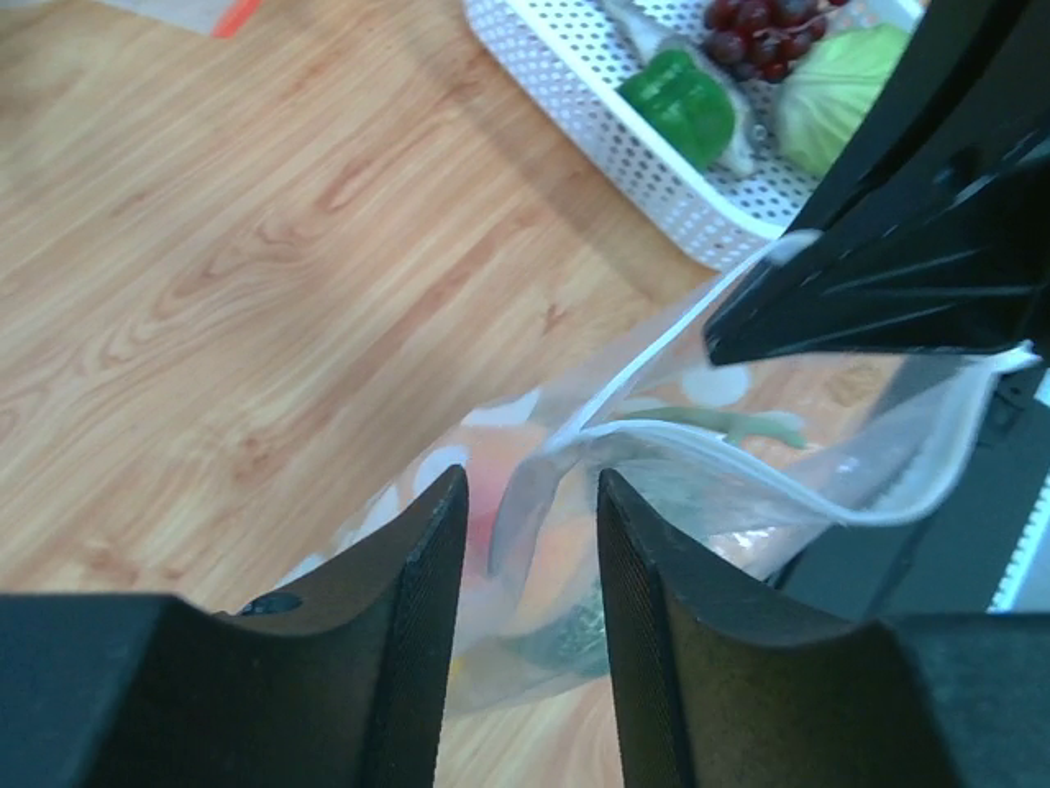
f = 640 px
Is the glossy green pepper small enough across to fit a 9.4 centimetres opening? Yes
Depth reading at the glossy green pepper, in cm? 36.0
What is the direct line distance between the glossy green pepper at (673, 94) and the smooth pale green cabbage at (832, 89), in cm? 12.3
